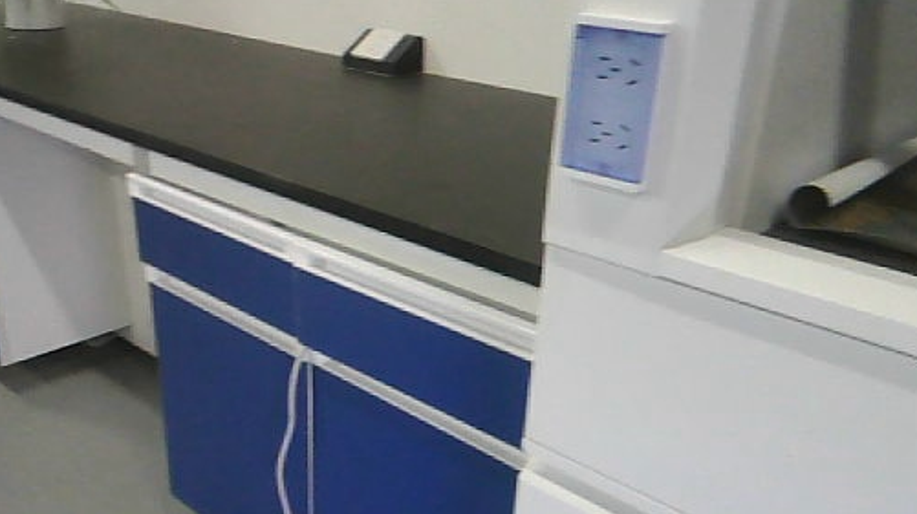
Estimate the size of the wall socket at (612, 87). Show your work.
Physical span ≈ 10.6 cm
Edge pixels: (600, 176), (622, 20)
Span in pixels = sqrt((622 - 600)^2 + (176 - 20)^2) = 158 px
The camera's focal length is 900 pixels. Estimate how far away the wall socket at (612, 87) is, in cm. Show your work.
Depth = focal length * physical span / span in pixels = 900 * 10.6 / 158 = 60.4 cm
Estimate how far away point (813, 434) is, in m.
0.620
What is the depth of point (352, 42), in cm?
184.5
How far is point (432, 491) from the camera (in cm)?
112.1
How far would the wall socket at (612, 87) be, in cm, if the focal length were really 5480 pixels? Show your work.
Depth = focal length * physical span / span in pixels = 5480 * 10.6 / 158 = 367.6 cm
